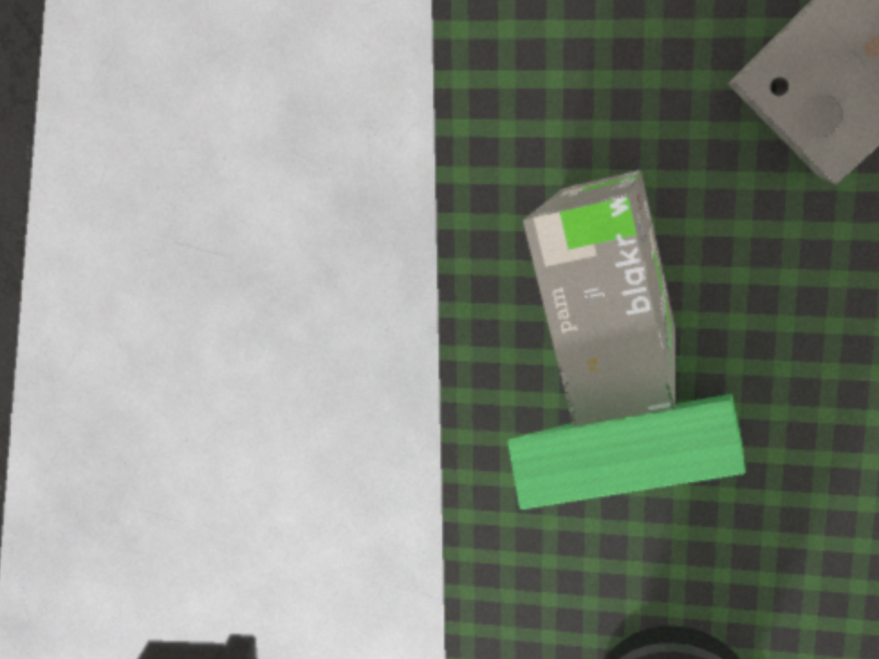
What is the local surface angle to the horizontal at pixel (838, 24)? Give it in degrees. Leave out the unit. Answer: 0
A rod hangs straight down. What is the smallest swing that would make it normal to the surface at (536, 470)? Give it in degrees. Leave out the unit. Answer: 18
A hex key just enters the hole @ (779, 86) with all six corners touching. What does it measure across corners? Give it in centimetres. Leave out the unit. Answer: 0.8
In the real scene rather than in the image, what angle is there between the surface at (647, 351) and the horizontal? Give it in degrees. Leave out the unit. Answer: 0
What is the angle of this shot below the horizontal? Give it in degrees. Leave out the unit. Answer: 70
